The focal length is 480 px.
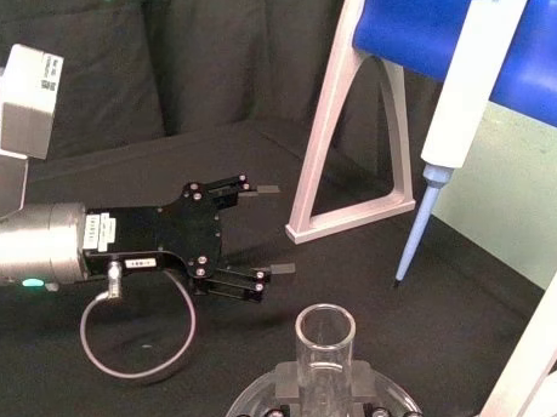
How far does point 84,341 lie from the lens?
0.34 meters

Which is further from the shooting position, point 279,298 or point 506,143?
point 506,143

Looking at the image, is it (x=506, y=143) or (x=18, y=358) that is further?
(x=506, y=143)

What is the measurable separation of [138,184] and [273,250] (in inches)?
9.53

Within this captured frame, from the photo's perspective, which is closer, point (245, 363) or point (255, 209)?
point (245, 363)

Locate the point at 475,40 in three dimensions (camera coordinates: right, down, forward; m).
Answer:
(0.117, -0.100, 0.286)

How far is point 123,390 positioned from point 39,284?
0.10m

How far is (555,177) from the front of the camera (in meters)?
0.74

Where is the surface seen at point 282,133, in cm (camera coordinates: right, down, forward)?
(0.6, -12.0, 77.8)

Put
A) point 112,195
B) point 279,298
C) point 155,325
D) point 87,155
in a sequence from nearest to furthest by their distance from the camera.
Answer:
1. point 155,325
2. point 279,298
3. point 112,195
4. point 87,155

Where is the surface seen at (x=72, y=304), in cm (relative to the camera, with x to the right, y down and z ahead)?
(-19.4, 9.1, 44.7)

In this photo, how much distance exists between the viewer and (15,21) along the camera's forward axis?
612 mm

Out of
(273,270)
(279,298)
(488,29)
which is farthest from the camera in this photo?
(279,298)

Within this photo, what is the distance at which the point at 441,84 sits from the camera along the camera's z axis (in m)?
0.82

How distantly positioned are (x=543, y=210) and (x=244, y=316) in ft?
1.91

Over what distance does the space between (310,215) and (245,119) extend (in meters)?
0.35

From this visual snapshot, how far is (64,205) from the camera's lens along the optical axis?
340mm

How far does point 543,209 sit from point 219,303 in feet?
1.95

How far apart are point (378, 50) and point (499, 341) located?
0.27m

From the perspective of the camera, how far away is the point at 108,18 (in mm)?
650

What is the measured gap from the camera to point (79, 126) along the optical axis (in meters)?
0.71

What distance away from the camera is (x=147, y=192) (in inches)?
25.13

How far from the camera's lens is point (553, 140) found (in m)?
0.72
